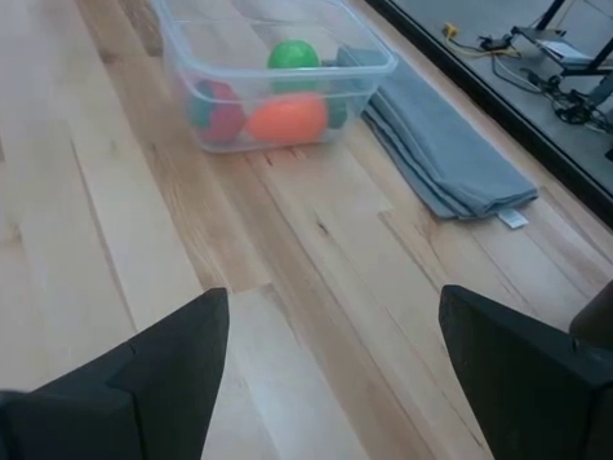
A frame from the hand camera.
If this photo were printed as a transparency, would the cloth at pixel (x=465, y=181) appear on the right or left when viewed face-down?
Left.
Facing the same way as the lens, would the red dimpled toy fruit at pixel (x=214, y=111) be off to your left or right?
Left.
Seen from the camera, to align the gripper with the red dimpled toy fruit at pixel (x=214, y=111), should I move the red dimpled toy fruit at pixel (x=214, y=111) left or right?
Right.
